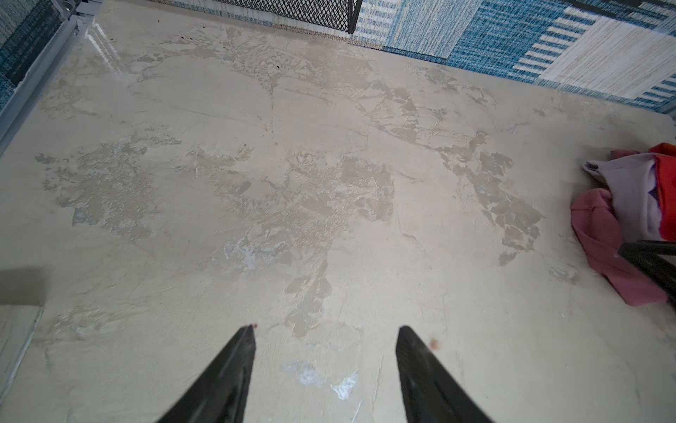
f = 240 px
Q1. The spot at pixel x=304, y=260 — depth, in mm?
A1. 256 mm

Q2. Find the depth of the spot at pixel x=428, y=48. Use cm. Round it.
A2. 44 cm

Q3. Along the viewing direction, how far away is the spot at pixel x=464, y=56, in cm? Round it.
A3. 46 cm

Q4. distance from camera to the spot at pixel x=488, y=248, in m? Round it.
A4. 0.31 m

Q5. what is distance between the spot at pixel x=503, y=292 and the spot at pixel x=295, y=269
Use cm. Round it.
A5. 25 cm

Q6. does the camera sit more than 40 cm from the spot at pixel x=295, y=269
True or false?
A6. false

